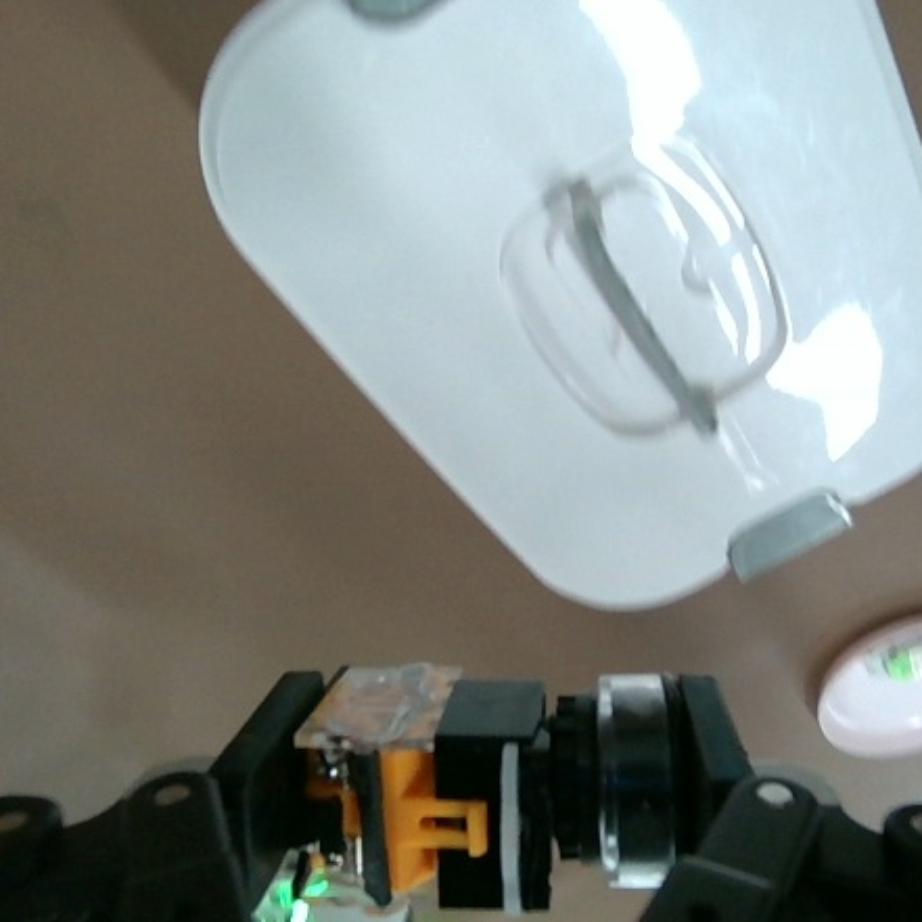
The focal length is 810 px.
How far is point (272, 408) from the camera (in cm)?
50.7
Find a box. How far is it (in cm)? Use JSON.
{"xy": [417, 170], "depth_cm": 28.8}
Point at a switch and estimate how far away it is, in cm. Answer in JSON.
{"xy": [396, 820], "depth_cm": 12.6}
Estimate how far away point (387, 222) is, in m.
0.297
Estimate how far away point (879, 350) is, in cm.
35.4
